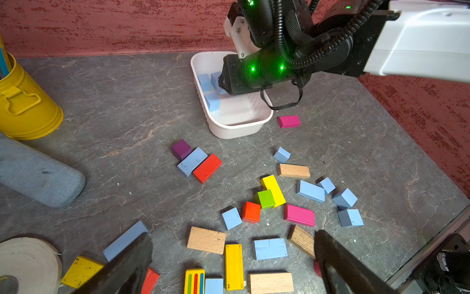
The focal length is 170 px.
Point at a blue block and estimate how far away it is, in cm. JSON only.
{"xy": [198, 155], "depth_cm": 35.6}
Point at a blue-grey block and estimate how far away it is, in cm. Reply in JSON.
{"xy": [350, 215], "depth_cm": 34.6}
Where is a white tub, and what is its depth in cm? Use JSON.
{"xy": [243, 112], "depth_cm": 46.0}
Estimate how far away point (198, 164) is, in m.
0.349
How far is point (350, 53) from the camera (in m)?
0.182
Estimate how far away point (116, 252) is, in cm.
25.1
